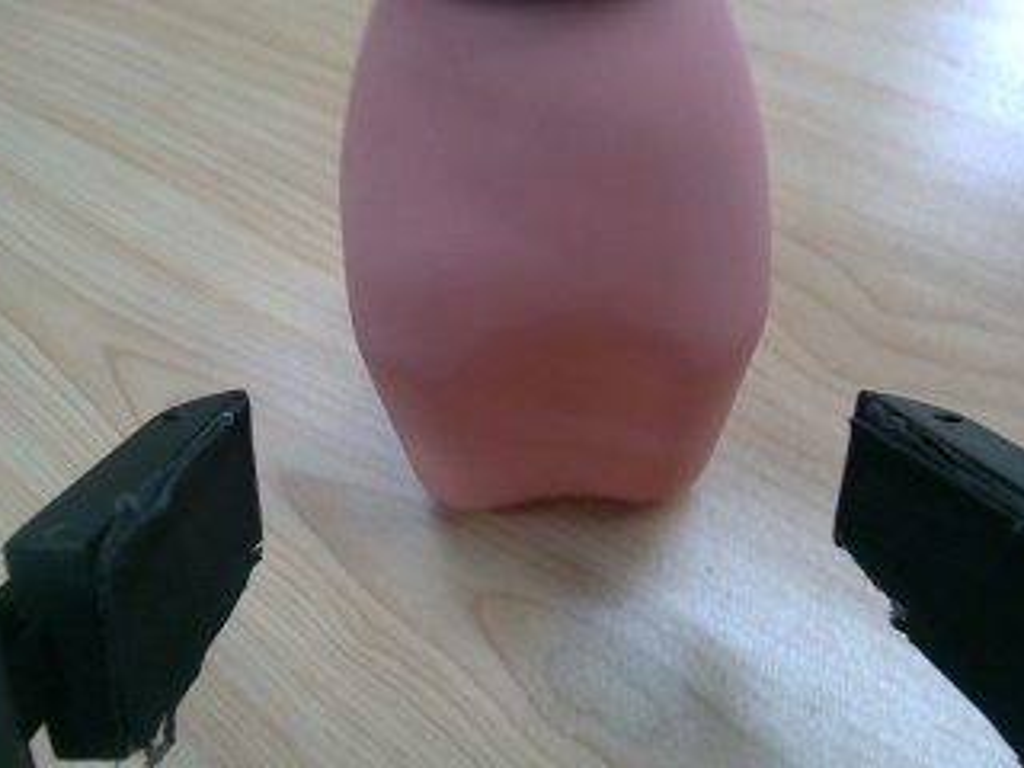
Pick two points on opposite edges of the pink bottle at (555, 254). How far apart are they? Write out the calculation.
Physical size ≈ 6.0 cm
Endpoints: (347, 254), (766, 254)
Size in the image = 766 − 347 = 419 px
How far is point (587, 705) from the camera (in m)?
0.139
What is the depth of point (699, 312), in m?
0.100
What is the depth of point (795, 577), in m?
0.147
